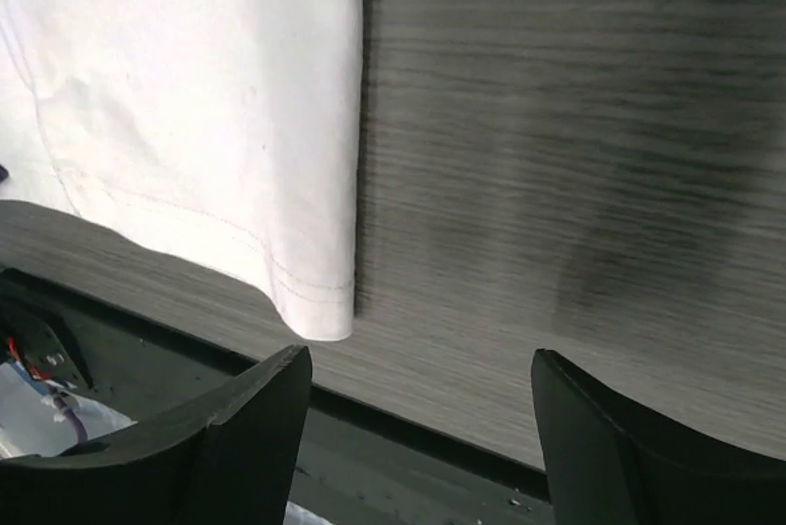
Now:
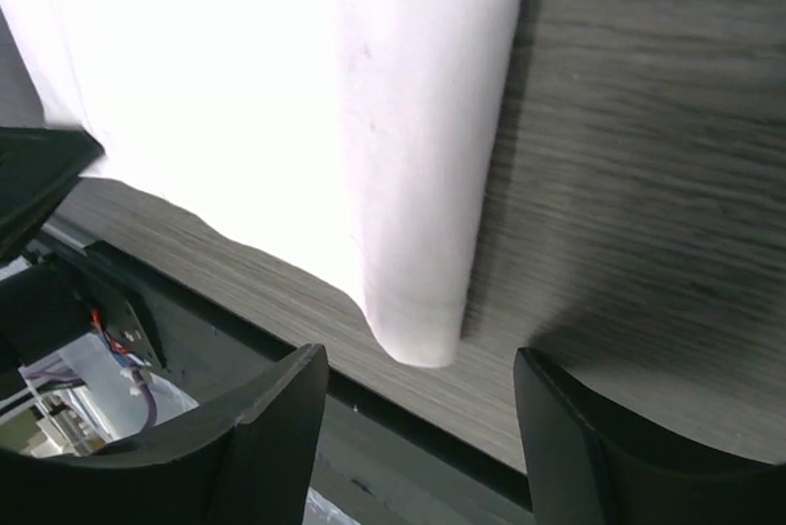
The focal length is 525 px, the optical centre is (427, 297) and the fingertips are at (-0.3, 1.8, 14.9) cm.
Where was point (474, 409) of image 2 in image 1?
[384, 378]
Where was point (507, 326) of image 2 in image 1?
[397, 303]
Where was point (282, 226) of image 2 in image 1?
[201, 237]
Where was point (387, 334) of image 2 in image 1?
[293, 318]
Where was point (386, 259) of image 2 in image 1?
[285, 255]
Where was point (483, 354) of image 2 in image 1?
[381, 328]
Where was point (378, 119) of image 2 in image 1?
[267, 142]
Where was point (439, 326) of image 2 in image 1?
[335, 306]
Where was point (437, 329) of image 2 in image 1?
[333, 308]
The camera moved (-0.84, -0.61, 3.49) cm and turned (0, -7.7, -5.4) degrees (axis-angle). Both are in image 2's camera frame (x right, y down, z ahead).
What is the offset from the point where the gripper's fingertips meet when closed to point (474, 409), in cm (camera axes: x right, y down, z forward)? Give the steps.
In image 1: (384, 378)
Lens distortion: small
Without the rotation = (384, 378) rotated by (0, 7.7, 5.4) degrees = (447, 377)
Disparity in y = 377 - 409 = -32 px
Pixels from centre = 377 - 297 = 80 px
Depth = (focal length * move down - pixels from centre * move ahead) / disparity = (525 * (-0.61) - 80 * 3.49) / (-32) = (-320.25 - 279.2) / (-32) = -599.45 / (-32) = 18.7 cm
Right of the camera = (x - centre x) * depth / focal length = (474 - 427) * 18.7 / 525 = 1.7 cm
Down from the camera = (y - centre y) * depth / focal length = (409 - 297) * 18.7 / 525 = 4.0 cm
From the fingertips = (right, down, depth) - fingertips = (1.7, 4.0, 18.7) - (-0.3, 1.8, 14.9) = (2.0, 2.2, 3.8) cm
Between the fingers? no
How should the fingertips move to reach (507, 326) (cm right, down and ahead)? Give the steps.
In image 1: (397, 303)
Lens distortion: small
Without the rotation = (397, 303) rotated by (0, 7.7, 5.4) degrees = (467, 303)
Disparity in x = 467 - 507 = -40 px
Pixels from centre = 467 - 427 = 40 px
Depth = (focal length * move right - pixels from centre * move ahead) / disparity = (525 * (-0.84) - 40 * 3.49) / (-40) = (-441 - 139.6) / (-40) = -580.6 / (-40) = 14.5 cm
Right of the camera = (x - centre x) * depth / focal length = (507 - 427) * 14.5 / 525 = 2.2 cm
Down from the camera = (y - centre y) * depth / focal length = (326 - 297) * 14.5 / 525 = 0.8 cm
From the fingertips = (right, down, depth) - fingertips = (2.2, 0.8, 14.5) - (-0.3, 1.8, 14.9) = (2.5, -1.0, -0.4) cm
Between the fingers? maybe
